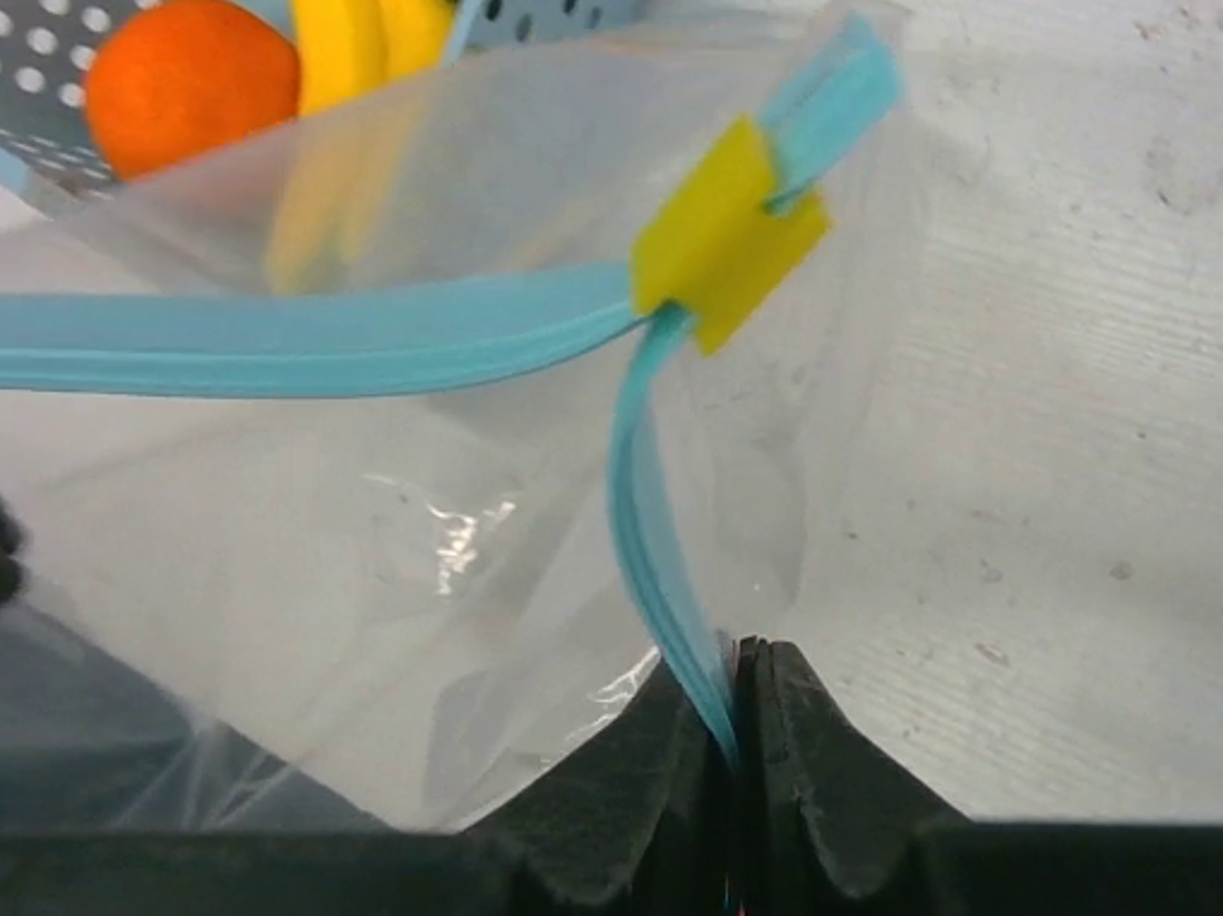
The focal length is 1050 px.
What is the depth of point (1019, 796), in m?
0.31
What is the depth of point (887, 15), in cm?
31.7
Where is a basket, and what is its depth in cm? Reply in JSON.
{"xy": [44, 1], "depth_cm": 37.4}
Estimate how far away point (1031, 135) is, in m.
0.30
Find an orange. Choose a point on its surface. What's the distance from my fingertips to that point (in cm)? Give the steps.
Where the fingertips would meet: at (732, 655), depth ≈ 14.9 cm
Orange: at (191, 82), depth ≈ 33.9 cm
Forward = object depth − fingertip depth = 33.9 − 14.9 = 19.0 cm
Right of the fingertips ≈ -18.2 cm
Down from the fingertips ≈ -16.4 cm
Total distance = √(forward² + right² + down²) = √(19.0² + (-18.2)² + (-16.4)²) = 31.0 cm
